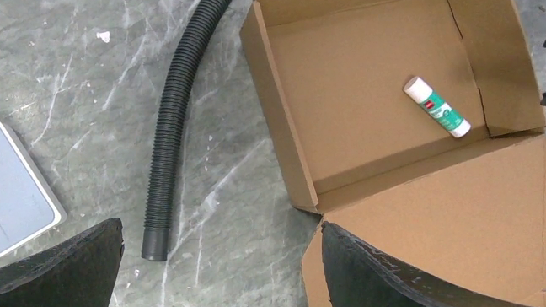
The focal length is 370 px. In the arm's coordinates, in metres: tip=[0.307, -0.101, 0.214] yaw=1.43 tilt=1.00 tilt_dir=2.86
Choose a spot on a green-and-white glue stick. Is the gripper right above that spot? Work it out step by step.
Green-and-white glue stick: pixel (416, 89)
Where the gripper would land: (184, 223)
Error right in the picture ≈ 0.234 m
Error up in the picture ≈ 0.141 m
Picture right, in the arm's axes = (cos(yaw), sin(yaw)) = (cos(1.43), sin(1.43)) = (0.140, 0.990)
Picture up, in the arm's axes = (-sin(yaw), cos(yaw)) = (-0.990, 0.140)
Move = error right · picture right + error up · picture up = 0.234 · (0.140, 0.990) + 0.141 · (-0.990, 0.140) = (-0.107, 0.251) m
Goal = tip + move = (0.307, -0.101) + (-0.107, 0.251) = (0.200, 0.150) m
Length of the move = √((-0.107)² + 0.251²) = 0.273 m
Lined up (within 0.02 m)? 0.273 ≥ 0.02, so no
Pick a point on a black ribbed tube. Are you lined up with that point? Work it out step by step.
Black ribbed tube: pixel (163, 179)
Where the gripper would land: (184, 223)
Error right in the picture ≈ -0.021 m
Error up in the picture ≈ 0.038 m
Picture right, in the arm's axes = (cos(yaw), sin(yaw)) = (cos(1.43), sin(1.43)) = (0.140, 0.990)
Picture up, in the arm's axes = (-sin(yaw), cos(yaw)) = (-0.990, 0.140)
Move = error right · picture right + error up · picture up = -0.021 · (0.140, 0.990) + 0.038 · (-0.990, 0.140) = (-0.041, -0.015) m
Goal = tip + move = (0.307, -0.101) + (-0.041, -0.015) = (0.266, -0.116) m
Length of the move = √((-0.041)² + (-0.015)²) = 0.044 m
Lined up (within 0.02 m)? 0.044 ≥ 0.02, so no
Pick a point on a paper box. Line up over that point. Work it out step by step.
Paper box: pixel (471, 204)
Where the gripper would land: (184, 223)
Error right in the picture ≈ 0.273 m
Error up in the picture ≈ 0.021 m
Picture right, in the arm's axes = (cos(yaw), sin(yaw)) = (cos(1.43), sin(1.43)) = (0.140, 0.990)
Picture up, in the arm's axes = (-sin(yaw), cos(yaw)) = (-0.990, 0.140)
Move = error right · picture right + error up · picture up = 0.273 · (0.140, 0.990) + 0.021 · (-0.990, 0.140) = (0.017, 0.273) m
Goal = tip + move = (0.307, -0.101) + (0.017, 0.273) = (0.324, 0.172) m
Length of the move = √(0.017² + 0.273²) = 0.274 m
Lined up before moving (within 0.02 m)? 0.274 ≥ 0.02, so no
